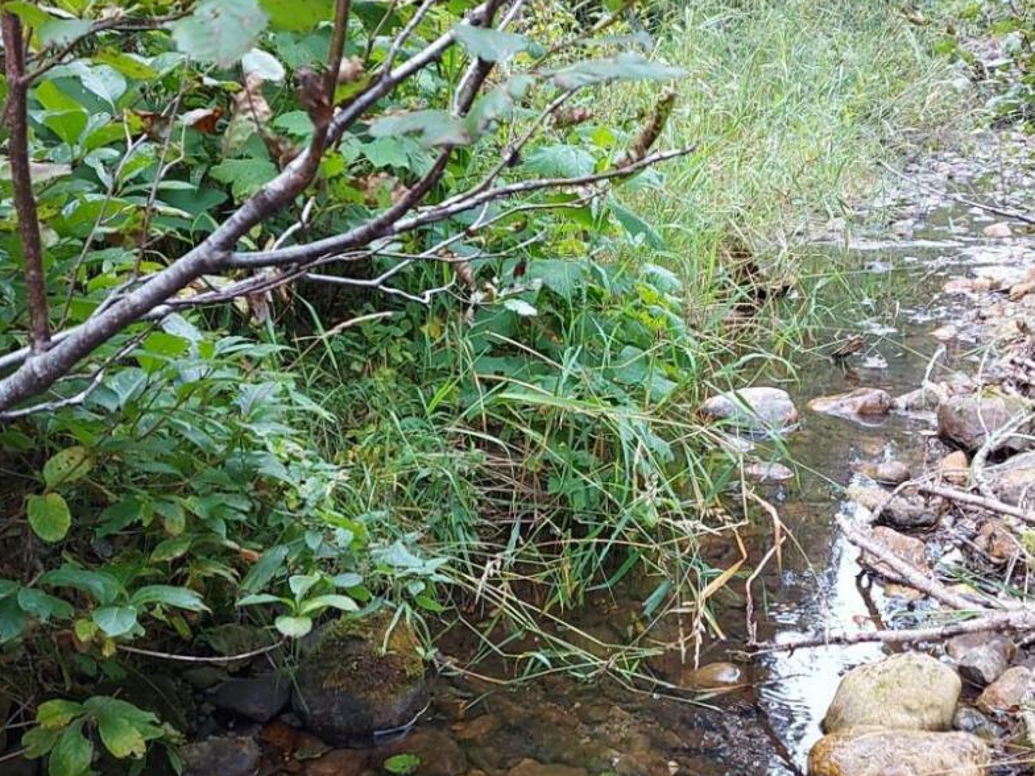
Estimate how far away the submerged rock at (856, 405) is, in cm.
358.8
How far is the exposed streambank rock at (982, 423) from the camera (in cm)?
323.6
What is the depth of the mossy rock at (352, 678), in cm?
204.3
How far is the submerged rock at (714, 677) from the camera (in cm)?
227.0
